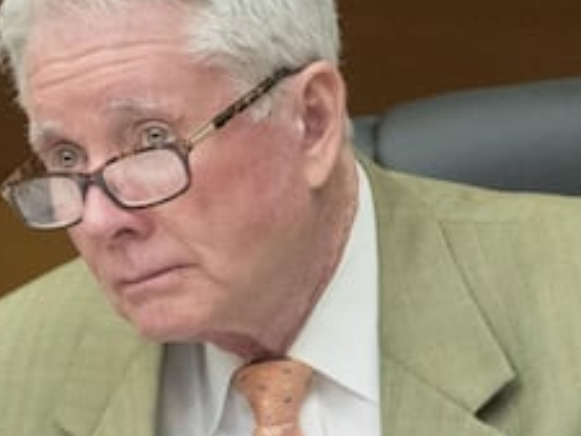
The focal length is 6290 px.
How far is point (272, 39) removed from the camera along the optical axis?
5.12 metres

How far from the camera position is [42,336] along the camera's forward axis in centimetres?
566

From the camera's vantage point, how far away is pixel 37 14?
202 inches

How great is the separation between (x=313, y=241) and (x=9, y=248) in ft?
14.0

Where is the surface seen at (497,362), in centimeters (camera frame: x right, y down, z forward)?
(17, 12, 516)

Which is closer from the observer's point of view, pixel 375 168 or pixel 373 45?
pixel 375 168

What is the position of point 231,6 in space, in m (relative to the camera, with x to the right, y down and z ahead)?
(-0.05, -0.17, 5.05)

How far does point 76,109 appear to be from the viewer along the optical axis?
5.05 m

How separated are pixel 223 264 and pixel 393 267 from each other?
0.88 ft

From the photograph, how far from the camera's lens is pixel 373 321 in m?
5.34

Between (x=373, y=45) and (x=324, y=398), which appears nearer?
(x=324, y=398)

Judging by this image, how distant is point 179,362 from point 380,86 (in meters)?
4.44

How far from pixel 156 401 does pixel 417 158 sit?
1.56ft

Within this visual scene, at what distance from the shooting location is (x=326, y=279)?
17.7 feet

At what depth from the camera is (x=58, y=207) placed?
16.8ft

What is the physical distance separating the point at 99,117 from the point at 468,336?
0.40 m

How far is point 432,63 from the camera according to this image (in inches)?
392

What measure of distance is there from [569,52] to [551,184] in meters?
4.60

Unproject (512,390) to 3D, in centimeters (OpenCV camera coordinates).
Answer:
(18, 14, 515)

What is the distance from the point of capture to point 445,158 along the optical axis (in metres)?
5.71

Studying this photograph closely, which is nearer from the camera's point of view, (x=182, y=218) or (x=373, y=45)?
(x=182, y=218)
